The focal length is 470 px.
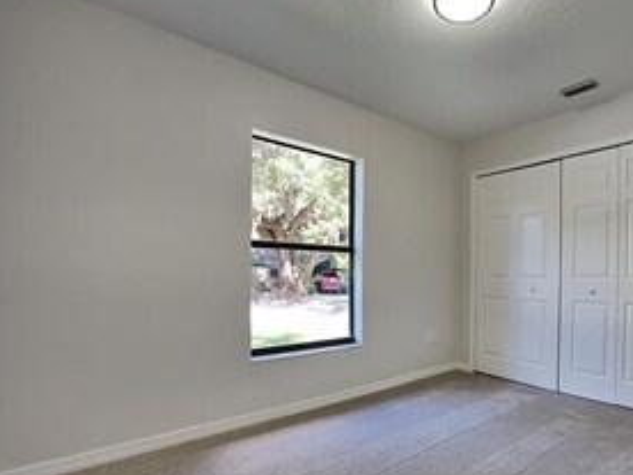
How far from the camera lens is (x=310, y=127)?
3.42 m

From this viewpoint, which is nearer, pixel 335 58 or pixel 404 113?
pixel 335 58

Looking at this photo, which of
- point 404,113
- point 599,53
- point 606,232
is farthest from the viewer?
point 404,113

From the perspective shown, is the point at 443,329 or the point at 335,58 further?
the point at 443,329

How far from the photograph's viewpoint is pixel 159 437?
2.81 meters

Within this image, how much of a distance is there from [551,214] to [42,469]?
3523mm

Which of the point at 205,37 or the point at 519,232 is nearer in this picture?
the point at 205,37

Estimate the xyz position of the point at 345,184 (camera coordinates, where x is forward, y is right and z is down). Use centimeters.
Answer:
(374, 30, -42)

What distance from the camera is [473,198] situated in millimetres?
4180

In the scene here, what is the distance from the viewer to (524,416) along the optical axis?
112 inches

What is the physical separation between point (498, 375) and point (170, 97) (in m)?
3.30

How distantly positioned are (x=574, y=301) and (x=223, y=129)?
278 centimetres

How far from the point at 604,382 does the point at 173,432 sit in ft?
9.36

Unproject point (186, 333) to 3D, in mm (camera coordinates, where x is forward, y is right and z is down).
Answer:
(2910, -664, 553)

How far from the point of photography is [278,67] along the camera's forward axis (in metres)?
3.14

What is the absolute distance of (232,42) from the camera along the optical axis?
9.44 feet

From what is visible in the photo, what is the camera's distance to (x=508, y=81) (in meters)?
2.96

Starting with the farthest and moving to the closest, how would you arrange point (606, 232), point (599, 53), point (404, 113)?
point (404, 113) > point (606, 232) > point (599, 53)

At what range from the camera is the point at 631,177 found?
287 centimetres

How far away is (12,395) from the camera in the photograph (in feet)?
8.24

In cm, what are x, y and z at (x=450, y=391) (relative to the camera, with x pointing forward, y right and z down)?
(355, 112, 122)

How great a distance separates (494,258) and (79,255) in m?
3.08

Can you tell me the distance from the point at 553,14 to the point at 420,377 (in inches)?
117
